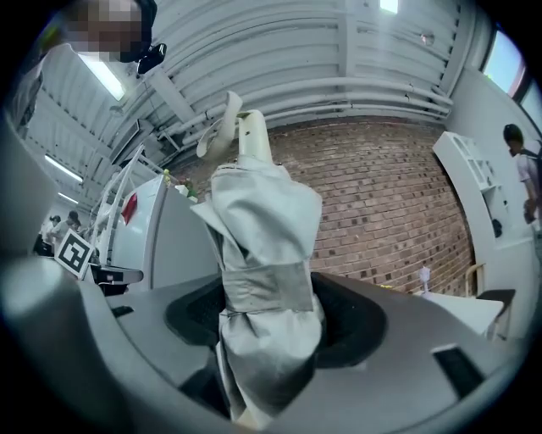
From where the picture was taken, the point at x=359, y=122 is about 1.210 metres away.
Depth-wise, the point at x=314, y=132 exceeds the point at x=379, y=226 by 0.492 metres.
The distance between the camera and the point at x=351, y=135 comes out to 1.152 metres.
The point at x=379, y=222 appears at a camera distance of 0.796 metres.
The distance between the camera and the point at x=377, y=186 comes out to 0.895 metres.
The photo places the point at x=361, y=246 at a depth of 0.780 metres.
